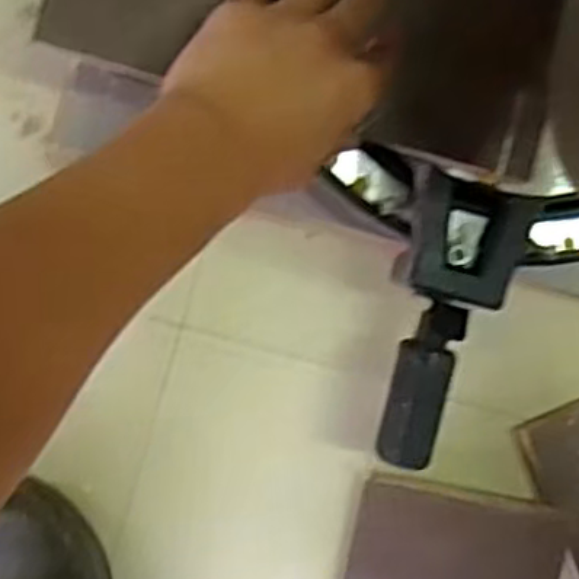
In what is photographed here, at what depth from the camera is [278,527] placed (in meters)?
0.681

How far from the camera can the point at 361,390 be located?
661 mm

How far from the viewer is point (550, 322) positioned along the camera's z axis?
0.657 metres

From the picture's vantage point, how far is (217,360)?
0.653 meters

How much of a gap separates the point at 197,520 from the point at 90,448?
9.1 cm

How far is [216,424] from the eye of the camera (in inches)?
26.08

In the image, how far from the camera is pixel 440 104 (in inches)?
21.02

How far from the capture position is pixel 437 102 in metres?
0.534

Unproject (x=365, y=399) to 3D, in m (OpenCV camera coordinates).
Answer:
(0.054, 0.076, 0.662)

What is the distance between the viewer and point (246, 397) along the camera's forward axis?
66.2 centimetres

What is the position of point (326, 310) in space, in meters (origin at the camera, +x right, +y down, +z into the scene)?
(0.026, 0.014, 0.650)

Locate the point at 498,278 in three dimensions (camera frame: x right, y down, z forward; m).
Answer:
(0.123, -0.007, 0.551)

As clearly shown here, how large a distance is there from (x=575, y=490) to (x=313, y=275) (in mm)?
240

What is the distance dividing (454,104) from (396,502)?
0.887 feet

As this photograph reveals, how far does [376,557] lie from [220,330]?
0.187 metres

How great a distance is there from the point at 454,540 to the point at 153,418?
21.9 centimetres

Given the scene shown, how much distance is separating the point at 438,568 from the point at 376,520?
0.054m

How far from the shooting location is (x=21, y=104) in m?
0.615
